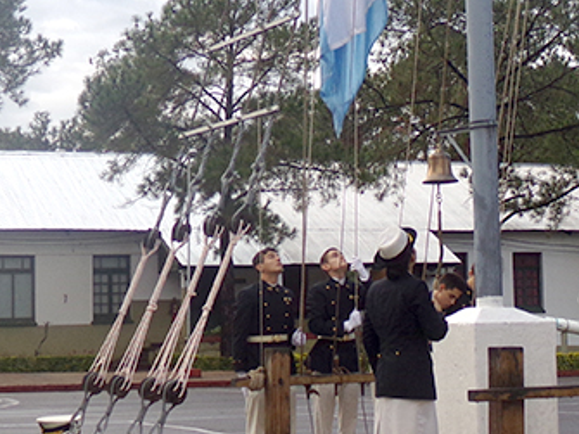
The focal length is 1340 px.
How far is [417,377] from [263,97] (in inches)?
808

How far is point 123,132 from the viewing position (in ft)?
107

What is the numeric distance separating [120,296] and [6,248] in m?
3.68

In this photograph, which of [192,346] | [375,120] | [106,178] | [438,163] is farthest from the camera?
[106,178]

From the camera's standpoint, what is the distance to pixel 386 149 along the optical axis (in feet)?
94.9

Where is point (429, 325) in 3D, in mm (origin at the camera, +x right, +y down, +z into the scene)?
(850, 662, 8134)

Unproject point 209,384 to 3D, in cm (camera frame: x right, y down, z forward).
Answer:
(-176, 375, 3061)

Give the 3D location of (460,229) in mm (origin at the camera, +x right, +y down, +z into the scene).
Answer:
(4994, 359, 38983)

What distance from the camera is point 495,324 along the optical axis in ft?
29.2

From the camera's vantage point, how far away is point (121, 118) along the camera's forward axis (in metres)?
32.0

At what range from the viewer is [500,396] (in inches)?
292

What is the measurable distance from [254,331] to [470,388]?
3170 millimetres

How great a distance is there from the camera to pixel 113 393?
359 inches

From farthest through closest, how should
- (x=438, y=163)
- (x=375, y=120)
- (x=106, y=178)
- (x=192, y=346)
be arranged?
(x=106, y=178), (x=375, y=120), (x=438, y=163), (x=192, y=346)

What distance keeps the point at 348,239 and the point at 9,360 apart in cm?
980

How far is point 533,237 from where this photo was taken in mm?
40319

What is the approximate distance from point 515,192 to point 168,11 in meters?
9.38

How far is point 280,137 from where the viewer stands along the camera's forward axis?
98.3 feet

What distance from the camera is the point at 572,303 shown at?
40793 mm

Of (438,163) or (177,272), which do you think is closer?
(438,163)

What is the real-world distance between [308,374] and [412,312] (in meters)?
2.90
